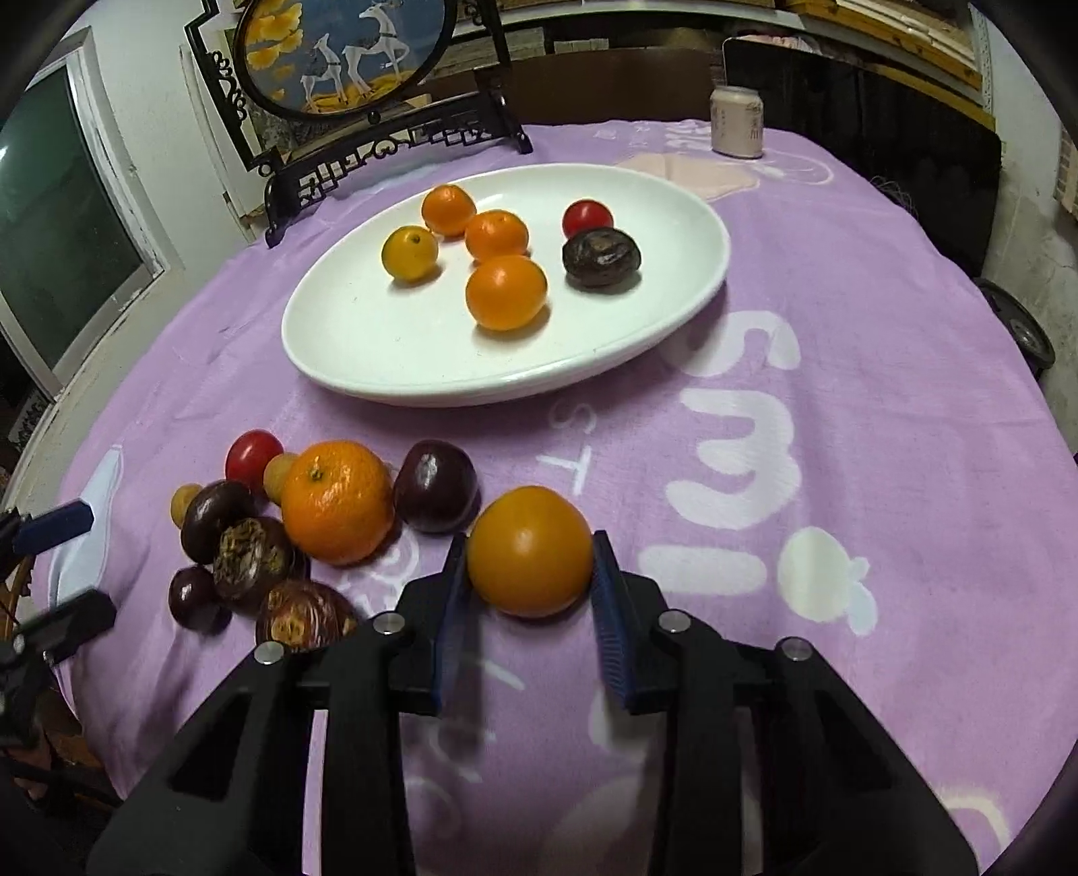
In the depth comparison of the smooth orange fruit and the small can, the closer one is the smooth orange fruit.
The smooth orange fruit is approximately 3.4 cm in width.
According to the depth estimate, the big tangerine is 12.3 cm from the camera.
